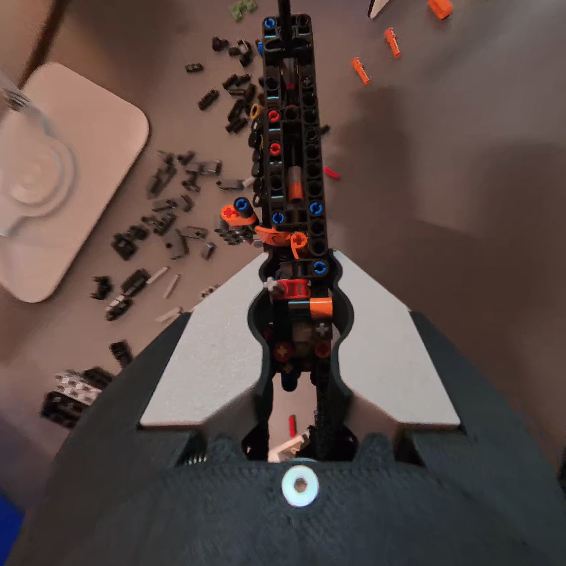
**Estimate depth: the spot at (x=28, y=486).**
29.5 cm

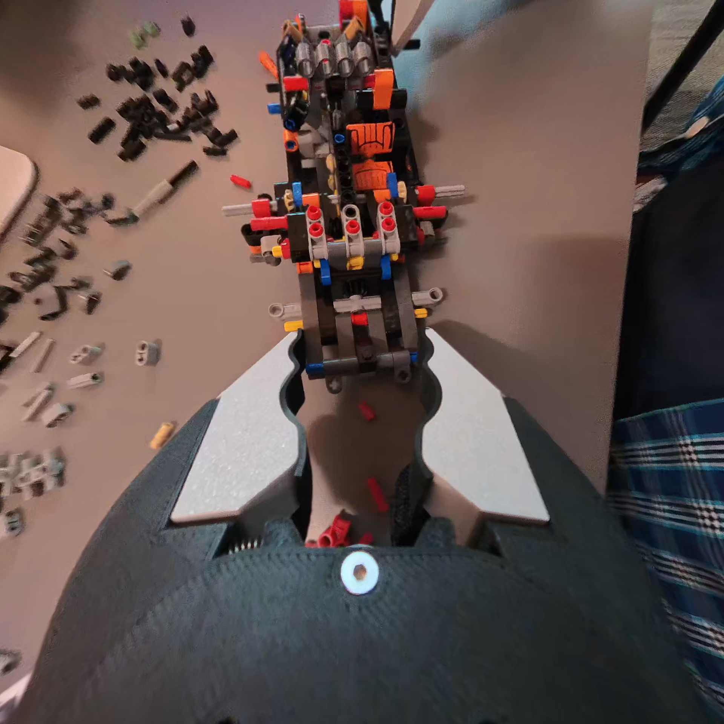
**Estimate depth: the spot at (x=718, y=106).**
12.7 cm

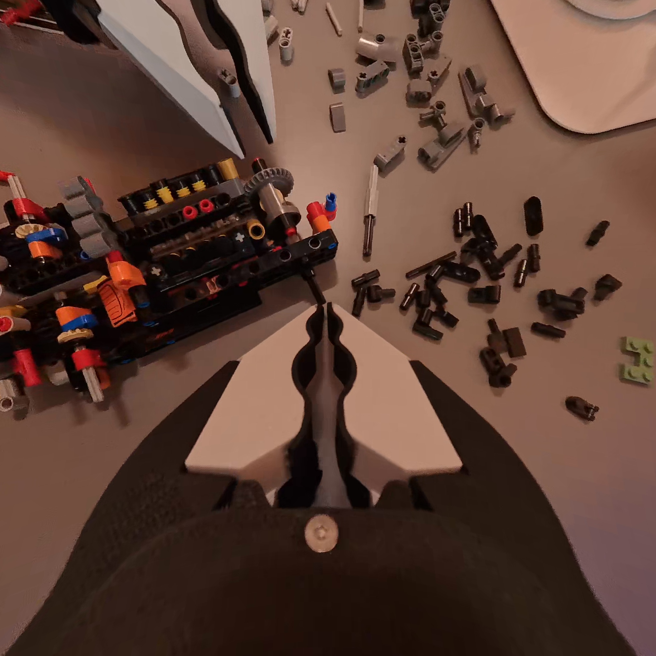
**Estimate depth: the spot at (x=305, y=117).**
18.5 cm

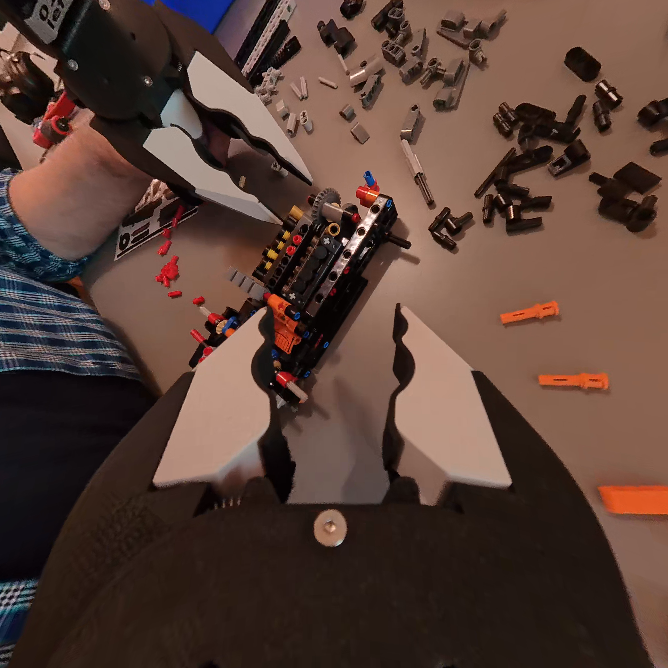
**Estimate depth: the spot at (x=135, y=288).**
32.1 cm

